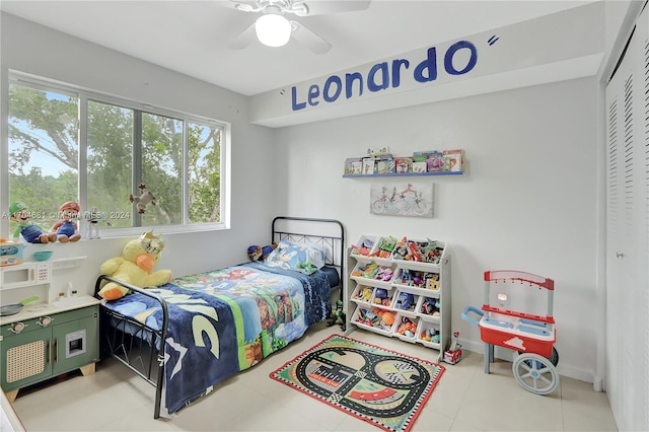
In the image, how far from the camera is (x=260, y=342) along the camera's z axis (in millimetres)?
2592

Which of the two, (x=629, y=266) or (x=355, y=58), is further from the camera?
(x=355, y=58)

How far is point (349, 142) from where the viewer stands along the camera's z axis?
355 centimetres

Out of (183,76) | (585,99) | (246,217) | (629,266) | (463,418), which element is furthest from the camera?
(246,217)

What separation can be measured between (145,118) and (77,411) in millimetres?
2406

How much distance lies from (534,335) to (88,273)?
3.46m

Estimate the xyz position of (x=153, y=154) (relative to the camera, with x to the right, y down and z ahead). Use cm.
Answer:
(-167, -60, 312)

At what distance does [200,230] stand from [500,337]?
2.97 meters

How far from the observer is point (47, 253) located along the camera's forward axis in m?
2.33

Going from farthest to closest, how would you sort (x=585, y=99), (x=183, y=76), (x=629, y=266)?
(x=183, y=76) > (x=585, y=99) > (x=629, y=266)

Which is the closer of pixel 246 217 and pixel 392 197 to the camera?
pixel 392 197

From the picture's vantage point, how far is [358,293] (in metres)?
3.31

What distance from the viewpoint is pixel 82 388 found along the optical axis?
2252 millimetres

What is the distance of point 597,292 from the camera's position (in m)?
2.34

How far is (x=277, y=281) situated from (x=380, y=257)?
102 cm

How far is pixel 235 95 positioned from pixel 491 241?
312 cm

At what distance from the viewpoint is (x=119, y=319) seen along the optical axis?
7.95 ft

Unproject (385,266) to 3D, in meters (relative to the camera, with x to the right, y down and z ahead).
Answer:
(0.61, 0.50, 3.19)

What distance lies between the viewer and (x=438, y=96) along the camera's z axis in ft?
9.28

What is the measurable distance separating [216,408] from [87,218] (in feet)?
6.02

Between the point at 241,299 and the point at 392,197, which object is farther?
the point at 392,197

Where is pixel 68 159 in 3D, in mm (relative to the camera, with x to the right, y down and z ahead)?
(-2065, -454, 2576)

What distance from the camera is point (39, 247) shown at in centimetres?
234
